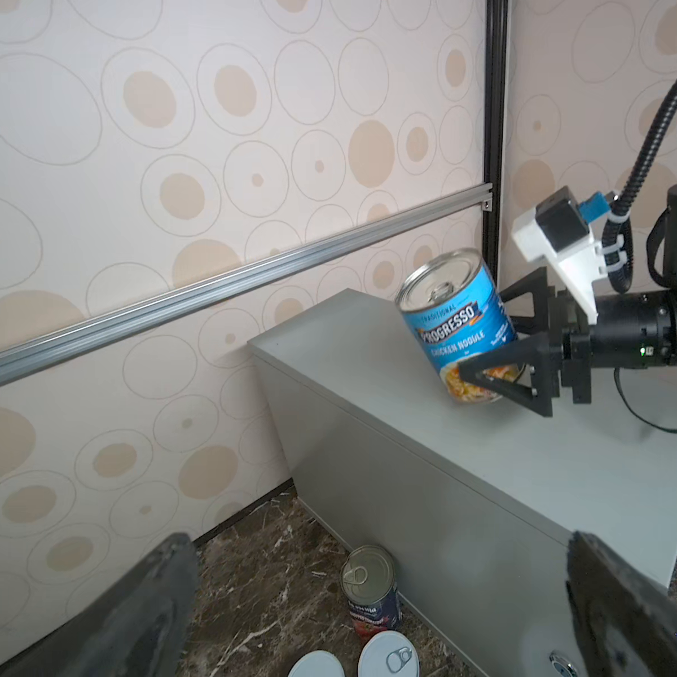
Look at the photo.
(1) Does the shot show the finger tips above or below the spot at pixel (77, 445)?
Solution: Below.
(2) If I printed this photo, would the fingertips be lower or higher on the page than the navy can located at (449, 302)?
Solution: Lower.
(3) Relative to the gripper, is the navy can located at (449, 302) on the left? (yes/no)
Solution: No.
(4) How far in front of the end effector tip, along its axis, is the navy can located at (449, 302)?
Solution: Approximately 23.1 centimeters.
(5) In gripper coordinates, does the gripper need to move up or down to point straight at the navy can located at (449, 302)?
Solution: Down.
